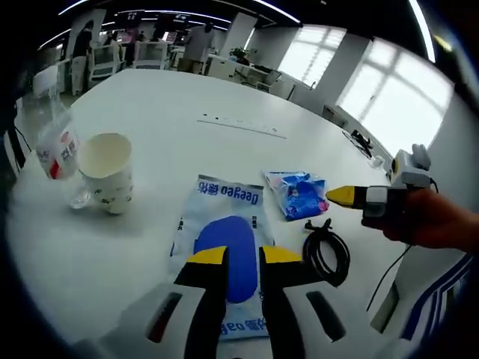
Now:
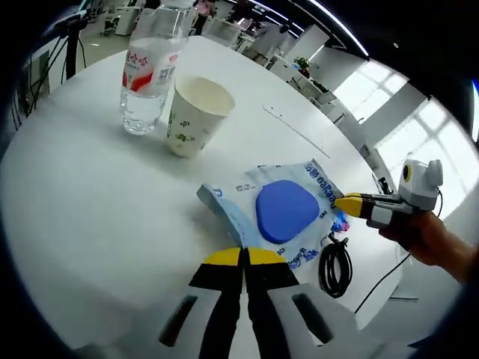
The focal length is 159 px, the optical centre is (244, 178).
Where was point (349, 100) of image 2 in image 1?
[296, 70]
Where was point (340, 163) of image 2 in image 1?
[300, 138]
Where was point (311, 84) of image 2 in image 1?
[253, 69]
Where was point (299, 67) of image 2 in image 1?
[236, 58]
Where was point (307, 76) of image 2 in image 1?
[247, 64]
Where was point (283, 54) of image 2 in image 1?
[218, 52]
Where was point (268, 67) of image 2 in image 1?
[206, 70]
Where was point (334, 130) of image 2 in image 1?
[289, 107]
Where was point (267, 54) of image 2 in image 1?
[201, 58]
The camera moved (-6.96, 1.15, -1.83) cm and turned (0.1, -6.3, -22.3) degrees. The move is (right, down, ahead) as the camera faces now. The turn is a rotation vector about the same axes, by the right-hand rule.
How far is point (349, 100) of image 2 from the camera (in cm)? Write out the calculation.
In image 1: (296, 70)
Lens distortion: too large to triangulate
Depth by eye: about 297.0 cm
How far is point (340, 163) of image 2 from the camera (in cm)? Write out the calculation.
In image 1: (300, 138)
Lens distortion: too large to triangulate
Depth by eye: about 54.1 cm
